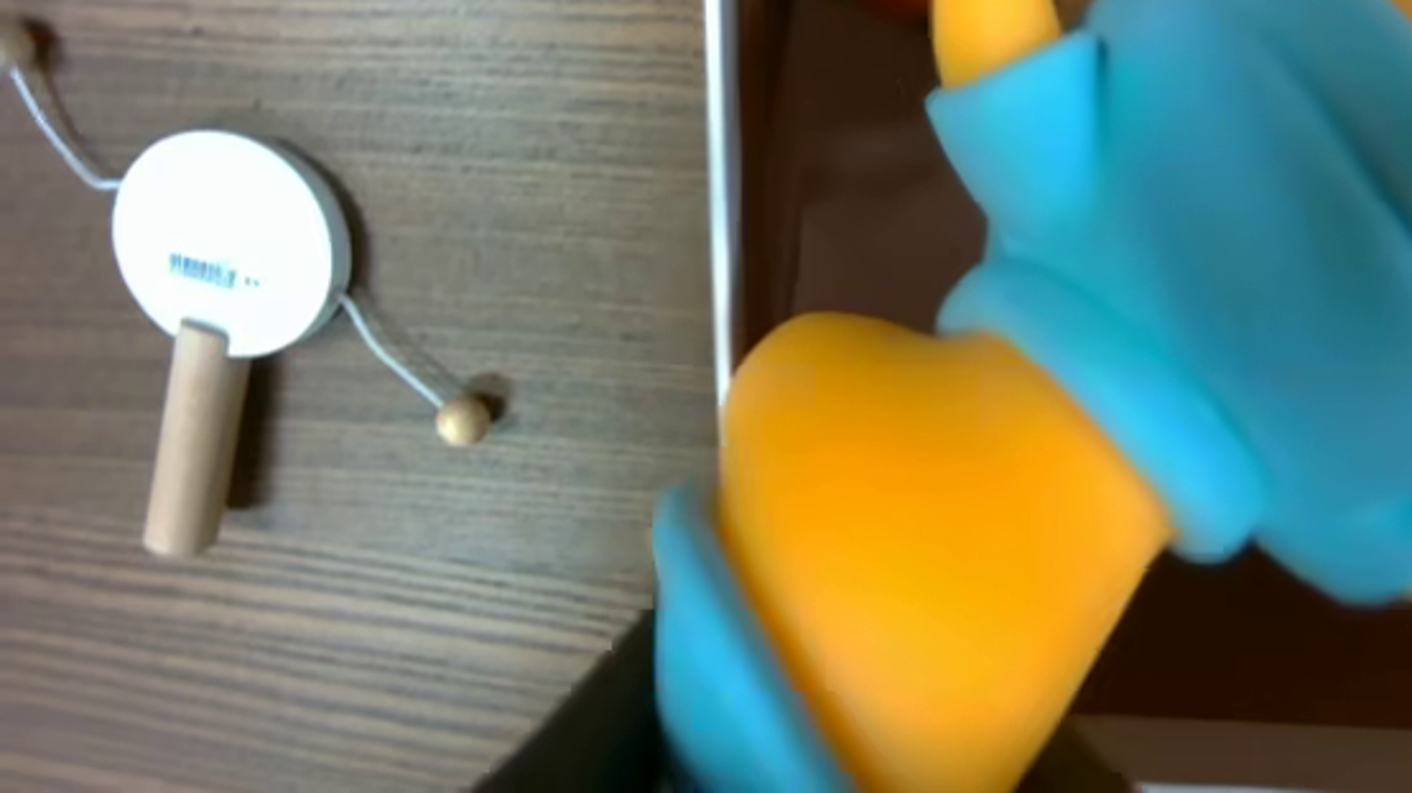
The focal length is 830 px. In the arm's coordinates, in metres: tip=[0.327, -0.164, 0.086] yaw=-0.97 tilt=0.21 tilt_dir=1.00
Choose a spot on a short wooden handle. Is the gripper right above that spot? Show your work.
Short wooden handle: pixel (207, 376)
Going straight down, the gripper lands at: (848, 375)
Gap right in the image ~ -0.146 m
Gap up in the image ~ -0.001 m
Image right, in the arm's axes = (cos(yaw), sin(yaw)) = (cos(-0.97), sin(-0.97)) = (0.565, -0.825)
Image up, in the arm's axes = (-sin(yaw), cos(yaw)) = (0.825, 0.565)
Move = gap right * image right + gap up * image up = -0.146 * (0.565, -0.825) + (-0.001) * (0.825, 0.565) = (-0.083, 0.120) m
Target = tip + move = (0.327, -0.164) + (-0.083, 0.120) = (0.244, -0.044) m
Distance to move = sqrt((-0.083)**2 + 0.120**2) = 0.146 m
Lined up (within 0.02 m)? 0.146 >= 0.02, so no
